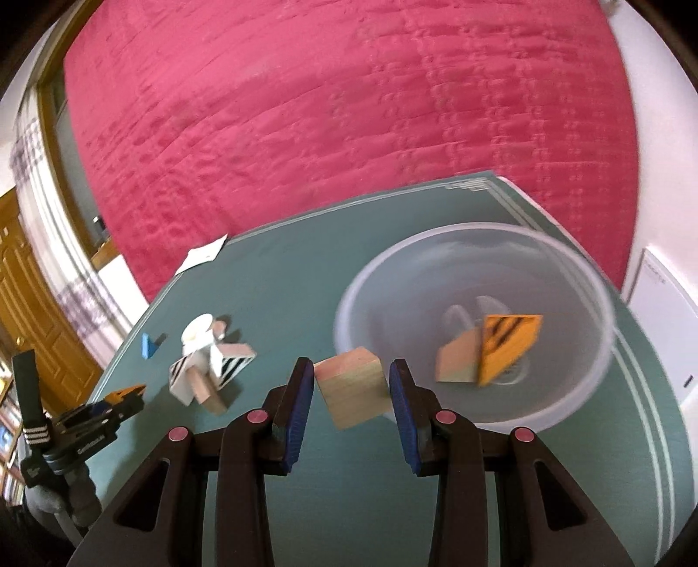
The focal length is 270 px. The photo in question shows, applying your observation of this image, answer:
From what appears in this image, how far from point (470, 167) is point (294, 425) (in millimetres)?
555

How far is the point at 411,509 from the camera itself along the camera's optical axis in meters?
0.117

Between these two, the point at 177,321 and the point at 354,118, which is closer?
the point at 177,321

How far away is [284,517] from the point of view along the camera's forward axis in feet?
0.422

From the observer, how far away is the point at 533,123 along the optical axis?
1.199 feet

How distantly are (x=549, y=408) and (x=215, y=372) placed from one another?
0.917 feet

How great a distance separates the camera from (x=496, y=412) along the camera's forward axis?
0.468 feet

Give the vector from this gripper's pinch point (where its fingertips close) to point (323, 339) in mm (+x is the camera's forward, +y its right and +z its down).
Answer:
(123, -26, 6)

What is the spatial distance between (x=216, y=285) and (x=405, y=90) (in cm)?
50.3

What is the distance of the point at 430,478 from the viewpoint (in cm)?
12.9

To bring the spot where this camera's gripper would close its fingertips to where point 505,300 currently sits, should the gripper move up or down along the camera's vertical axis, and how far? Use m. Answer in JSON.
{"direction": "up", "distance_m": 0.032}

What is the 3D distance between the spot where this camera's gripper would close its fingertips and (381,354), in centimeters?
8.8

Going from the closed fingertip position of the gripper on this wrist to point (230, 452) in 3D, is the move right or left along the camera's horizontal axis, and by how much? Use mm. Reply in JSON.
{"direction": "left", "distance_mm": 33}

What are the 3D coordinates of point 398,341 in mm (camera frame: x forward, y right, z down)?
(221, 41, 39)

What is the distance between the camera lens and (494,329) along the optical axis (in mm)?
158

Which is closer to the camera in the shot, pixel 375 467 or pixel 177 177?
pixel 375 467

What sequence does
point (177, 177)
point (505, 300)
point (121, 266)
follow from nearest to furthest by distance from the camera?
point (505, 300), point (177, 177), point (121, 266)

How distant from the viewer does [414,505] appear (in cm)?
11.8

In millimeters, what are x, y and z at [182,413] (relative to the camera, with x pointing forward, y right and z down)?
(225, -178, 126)

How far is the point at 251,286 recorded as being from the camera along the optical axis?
38.6 centimetres

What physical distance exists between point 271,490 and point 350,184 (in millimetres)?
535

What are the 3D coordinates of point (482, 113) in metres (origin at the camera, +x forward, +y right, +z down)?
(0.387, 0.259, -0.355)

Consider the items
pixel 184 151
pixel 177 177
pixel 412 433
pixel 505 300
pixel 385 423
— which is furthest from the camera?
pixel 177 177

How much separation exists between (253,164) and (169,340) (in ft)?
1.339

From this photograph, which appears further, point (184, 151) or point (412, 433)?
point (184, 151)

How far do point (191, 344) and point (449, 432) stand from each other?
0.953 ft

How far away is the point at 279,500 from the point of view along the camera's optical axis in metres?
0.140
